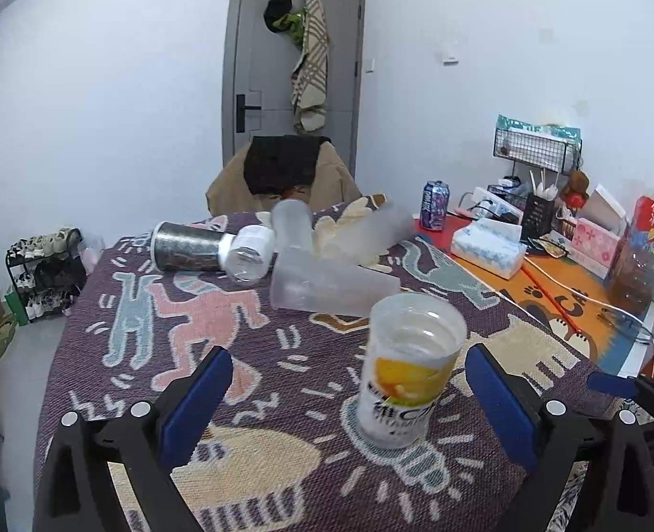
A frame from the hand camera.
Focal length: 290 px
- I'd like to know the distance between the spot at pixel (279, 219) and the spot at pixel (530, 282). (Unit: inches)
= 19.8
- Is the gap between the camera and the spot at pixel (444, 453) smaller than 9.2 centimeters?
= No
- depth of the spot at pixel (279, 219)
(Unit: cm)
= 52.9
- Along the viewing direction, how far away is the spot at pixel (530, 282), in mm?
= 472
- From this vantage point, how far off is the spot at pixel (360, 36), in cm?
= 152.4
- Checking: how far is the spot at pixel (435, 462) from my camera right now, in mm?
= 200
